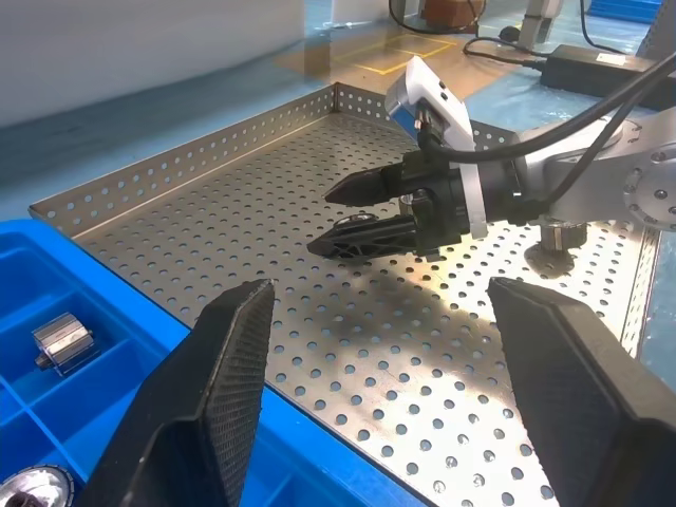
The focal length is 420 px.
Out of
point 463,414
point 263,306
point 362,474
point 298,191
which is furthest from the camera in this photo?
point 298,191

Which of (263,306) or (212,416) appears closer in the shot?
(212,416)

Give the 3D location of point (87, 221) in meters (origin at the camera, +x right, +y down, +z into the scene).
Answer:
(-0.213, -0.031, 0.348)

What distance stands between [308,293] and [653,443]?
0.252 m

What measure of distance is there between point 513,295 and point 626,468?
0.128 ft

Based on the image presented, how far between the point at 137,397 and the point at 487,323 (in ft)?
0.840

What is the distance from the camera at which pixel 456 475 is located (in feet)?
0.663

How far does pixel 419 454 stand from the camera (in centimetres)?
21.0

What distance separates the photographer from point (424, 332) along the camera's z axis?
0.275 meters

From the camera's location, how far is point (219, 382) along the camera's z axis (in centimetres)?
6.6

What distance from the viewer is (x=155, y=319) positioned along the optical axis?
0.671 feet

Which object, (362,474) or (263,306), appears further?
(362,474)

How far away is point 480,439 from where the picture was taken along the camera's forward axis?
0.709ft

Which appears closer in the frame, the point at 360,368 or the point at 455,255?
the point at 360,368

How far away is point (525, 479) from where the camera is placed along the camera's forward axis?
0.655ft

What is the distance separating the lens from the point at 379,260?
0.332m

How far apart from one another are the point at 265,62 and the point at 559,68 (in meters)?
0.496

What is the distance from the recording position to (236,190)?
1.343 feet

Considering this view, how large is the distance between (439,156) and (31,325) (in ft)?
0.796

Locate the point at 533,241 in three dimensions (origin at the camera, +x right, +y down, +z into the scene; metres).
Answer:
(0.168, -0.014, 0.357)

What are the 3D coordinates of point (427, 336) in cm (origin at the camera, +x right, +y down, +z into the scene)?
(5.8, 5.2, 27.3)

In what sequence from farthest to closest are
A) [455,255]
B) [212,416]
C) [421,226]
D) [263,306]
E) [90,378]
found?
[455,255] > [421,226] > [90,378] > [263,306] > [212,416]

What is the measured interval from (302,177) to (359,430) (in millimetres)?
275
